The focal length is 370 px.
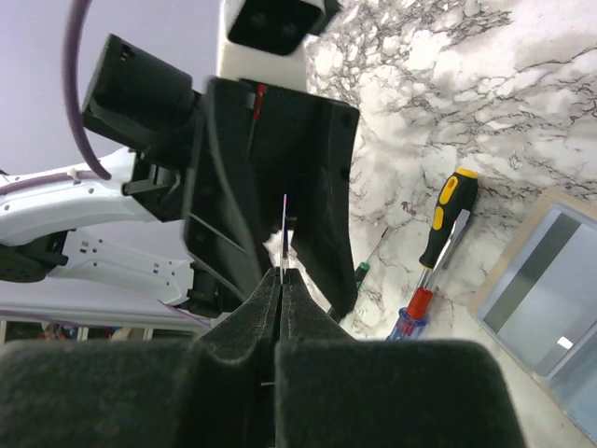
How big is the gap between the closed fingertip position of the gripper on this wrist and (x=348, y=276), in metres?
0.056

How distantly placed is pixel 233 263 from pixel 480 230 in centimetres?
19.1

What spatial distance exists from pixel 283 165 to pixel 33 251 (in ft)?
1.169

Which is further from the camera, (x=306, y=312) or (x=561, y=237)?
(x=561, y=237)

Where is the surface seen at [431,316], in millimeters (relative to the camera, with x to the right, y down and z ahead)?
(109, 76, 306)

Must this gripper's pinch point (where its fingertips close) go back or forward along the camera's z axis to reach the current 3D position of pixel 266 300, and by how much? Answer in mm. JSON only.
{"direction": "back", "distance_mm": 45}

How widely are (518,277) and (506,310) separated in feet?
0.073

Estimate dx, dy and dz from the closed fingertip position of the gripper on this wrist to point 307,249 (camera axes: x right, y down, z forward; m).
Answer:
(0.009, -0.005, 0.077)

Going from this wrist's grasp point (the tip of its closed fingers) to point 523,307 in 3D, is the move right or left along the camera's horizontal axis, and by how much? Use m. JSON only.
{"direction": "right", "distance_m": 0.144}

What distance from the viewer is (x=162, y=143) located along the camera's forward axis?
0.859 ft

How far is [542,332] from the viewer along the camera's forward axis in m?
0.214

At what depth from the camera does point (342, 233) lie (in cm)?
20.4

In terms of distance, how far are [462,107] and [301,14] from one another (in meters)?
0.191

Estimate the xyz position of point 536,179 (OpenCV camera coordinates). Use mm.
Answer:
(158, -32, 243)

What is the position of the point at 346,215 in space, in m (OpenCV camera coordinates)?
(0.026, -0.007, 0.210)

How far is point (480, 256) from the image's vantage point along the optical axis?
27.3 cm

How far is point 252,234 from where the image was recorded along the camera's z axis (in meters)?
0.178

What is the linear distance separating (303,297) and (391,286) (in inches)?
10.62

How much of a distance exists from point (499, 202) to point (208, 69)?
2.261 ft

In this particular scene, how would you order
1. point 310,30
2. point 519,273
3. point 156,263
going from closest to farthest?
point 310,30 → point 519,273 → point 156,263

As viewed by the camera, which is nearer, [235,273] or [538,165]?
[235,273]

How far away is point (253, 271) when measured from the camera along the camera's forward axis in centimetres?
17.8

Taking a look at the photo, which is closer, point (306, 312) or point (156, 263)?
point (306, 312)

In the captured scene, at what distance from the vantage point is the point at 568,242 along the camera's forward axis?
20.8 cm

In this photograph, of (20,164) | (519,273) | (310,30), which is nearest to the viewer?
(310,30)

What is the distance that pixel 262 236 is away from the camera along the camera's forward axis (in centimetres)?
18.0

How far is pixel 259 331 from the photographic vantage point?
8.2 cm
